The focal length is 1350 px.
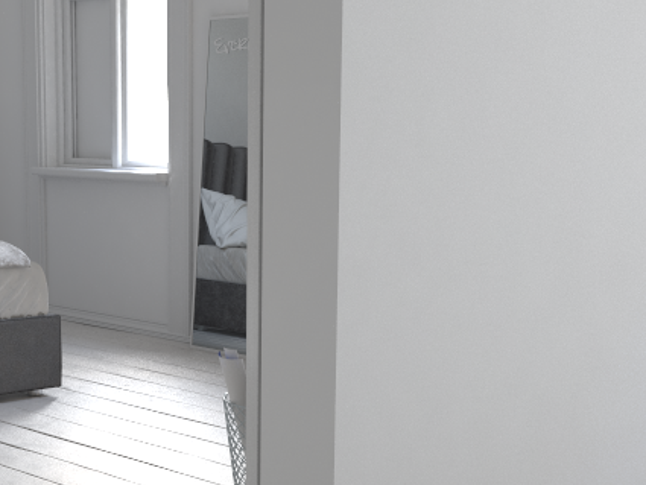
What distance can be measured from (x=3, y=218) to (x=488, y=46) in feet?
17.1

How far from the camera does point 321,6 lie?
2.74 metres

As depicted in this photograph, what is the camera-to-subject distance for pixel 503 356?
10.4ft

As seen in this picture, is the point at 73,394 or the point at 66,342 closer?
the point at 73,394

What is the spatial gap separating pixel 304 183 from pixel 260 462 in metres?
0.63

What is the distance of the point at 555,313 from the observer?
3301 millimetres

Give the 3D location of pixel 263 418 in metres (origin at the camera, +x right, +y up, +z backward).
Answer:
(-0.13, -0.38, -2.91)

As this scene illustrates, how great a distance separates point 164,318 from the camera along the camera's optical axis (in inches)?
267

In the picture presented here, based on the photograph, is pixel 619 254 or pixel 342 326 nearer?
pixel 342 326

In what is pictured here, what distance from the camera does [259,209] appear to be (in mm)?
2908

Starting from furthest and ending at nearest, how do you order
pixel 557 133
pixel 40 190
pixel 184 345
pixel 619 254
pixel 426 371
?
pixel 40 190, pixel 184 345, pixel 619 254, pixel 557 133, pixel 426 371

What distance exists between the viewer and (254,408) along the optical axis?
2949mm

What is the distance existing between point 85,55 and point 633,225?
14.7 ft

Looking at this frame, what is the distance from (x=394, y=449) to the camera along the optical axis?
290 centimetres

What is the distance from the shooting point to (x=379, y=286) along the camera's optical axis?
2.83 metres

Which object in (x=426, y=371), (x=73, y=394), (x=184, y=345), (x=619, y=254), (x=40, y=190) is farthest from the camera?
(x=40, y=190)

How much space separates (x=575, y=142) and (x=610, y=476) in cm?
91

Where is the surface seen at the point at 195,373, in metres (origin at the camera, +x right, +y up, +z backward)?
(-0.55, -0.56, -5.76)

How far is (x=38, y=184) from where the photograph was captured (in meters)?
7.45

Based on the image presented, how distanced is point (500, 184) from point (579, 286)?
0.43m

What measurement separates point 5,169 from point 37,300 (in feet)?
9.01

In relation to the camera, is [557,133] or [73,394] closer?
[557,133]

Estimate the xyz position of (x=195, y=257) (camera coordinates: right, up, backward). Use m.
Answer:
(-0.61, -0.07, -6.42)
